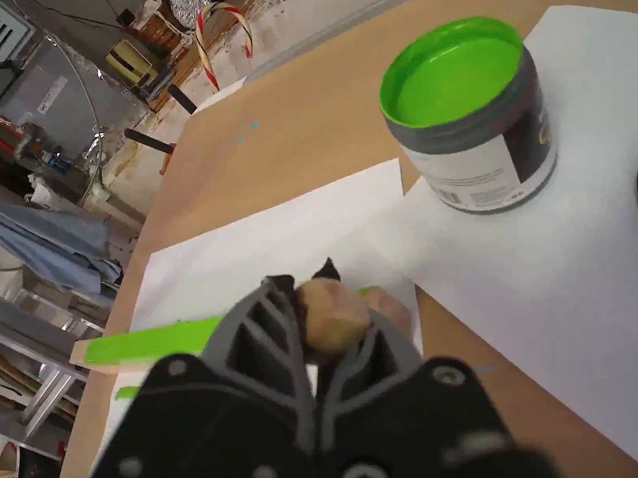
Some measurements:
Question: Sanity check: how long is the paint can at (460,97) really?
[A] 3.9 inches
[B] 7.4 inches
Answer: [A]

